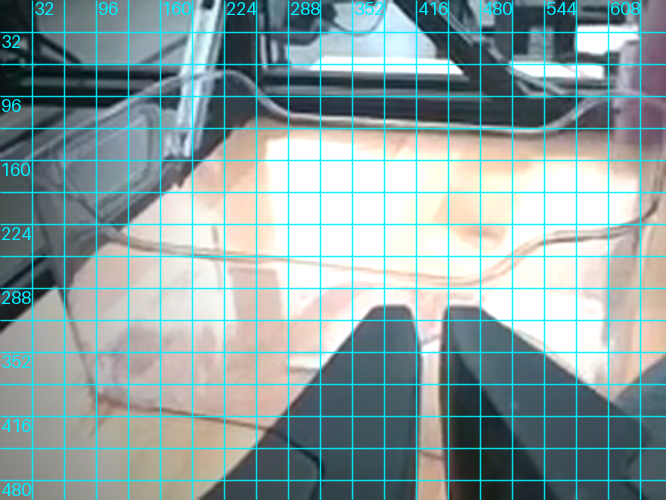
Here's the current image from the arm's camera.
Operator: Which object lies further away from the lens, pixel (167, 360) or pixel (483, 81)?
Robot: pixel (483, 81)
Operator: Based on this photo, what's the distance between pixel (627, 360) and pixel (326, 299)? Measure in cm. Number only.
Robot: 14.5
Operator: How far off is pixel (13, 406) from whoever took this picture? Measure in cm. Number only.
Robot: 45.3
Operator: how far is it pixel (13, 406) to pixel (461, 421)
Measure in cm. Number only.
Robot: 39.7
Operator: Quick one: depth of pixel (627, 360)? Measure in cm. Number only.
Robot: 45.3
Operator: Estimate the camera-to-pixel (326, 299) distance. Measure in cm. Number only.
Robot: 41.1
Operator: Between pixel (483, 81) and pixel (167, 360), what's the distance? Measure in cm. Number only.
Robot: 44.5
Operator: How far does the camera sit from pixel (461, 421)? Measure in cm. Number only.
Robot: 9.4
